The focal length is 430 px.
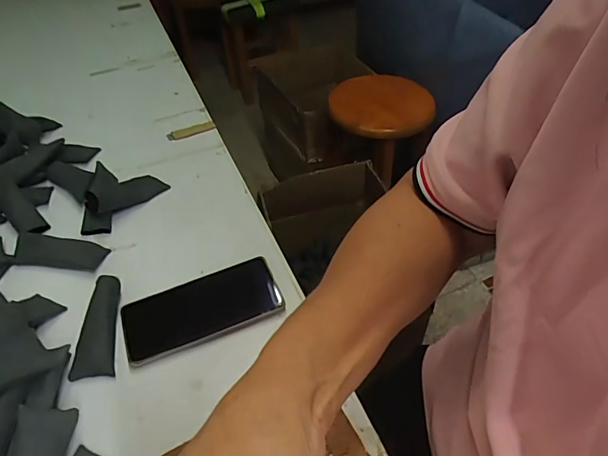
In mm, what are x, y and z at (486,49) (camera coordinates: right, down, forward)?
(449, -439, 1052)

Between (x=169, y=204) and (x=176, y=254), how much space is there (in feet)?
0.32

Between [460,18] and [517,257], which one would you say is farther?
[460,18]

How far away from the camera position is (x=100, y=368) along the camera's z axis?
419 mm

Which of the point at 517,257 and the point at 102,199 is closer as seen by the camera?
the point at 517,257

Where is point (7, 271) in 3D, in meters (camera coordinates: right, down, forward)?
(-0.348, 0.051, 0.514)

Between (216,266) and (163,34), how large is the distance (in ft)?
2.11

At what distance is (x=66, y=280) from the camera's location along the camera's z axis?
1.644ft

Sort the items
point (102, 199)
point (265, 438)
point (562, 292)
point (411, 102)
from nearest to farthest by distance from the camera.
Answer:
point (265, 438) < point (562, 292) < point (102, 199) < point (411, 102)

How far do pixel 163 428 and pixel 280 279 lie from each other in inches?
7.07

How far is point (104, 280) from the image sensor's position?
0.47 metres

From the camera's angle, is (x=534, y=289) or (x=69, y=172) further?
(x=69, y=172)

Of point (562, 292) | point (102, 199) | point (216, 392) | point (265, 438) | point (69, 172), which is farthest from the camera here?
point (69, 172)

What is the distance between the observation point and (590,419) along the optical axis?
0.23 metres

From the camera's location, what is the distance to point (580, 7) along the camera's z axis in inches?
7.79

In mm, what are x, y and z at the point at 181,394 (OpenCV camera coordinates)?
(-114, 155, 403)

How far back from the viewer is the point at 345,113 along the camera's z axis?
102.5 cm

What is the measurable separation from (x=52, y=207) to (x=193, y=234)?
23.8 cm

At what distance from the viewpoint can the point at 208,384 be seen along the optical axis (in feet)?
1.34

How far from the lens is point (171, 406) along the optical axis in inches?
15.57

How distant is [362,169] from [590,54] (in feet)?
2.75

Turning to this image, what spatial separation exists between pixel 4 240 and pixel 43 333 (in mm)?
158

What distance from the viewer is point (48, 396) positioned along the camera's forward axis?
1.207 ft
